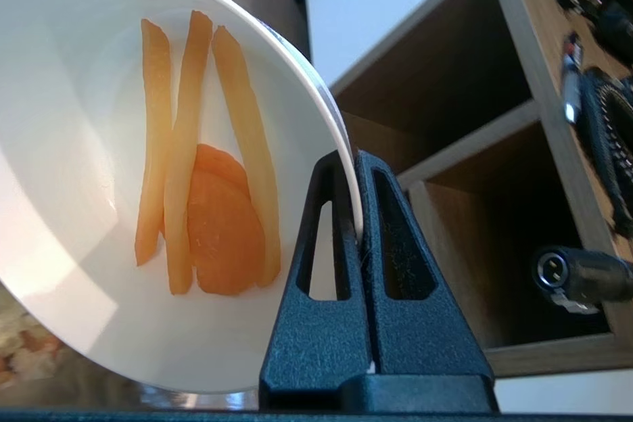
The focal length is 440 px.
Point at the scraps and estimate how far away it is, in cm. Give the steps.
Position in the image: (207, 206)
Edge pixels: (217, 149), (231, 294)
Span in the image = √((231 - 217)² + (294 - 149)²) = 146 px
Physical span ≈ 5.2 cm
Depth = focal length × physical span / span in the image = 440 × 5.2 / 146 = 15.7 cm
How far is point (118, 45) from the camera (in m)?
0.131
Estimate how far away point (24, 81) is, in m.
0.123
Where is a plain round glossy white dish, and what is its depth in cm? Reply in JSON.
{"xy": [51, 164], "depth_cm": 14.0}
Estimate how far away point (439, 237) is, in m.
0.423
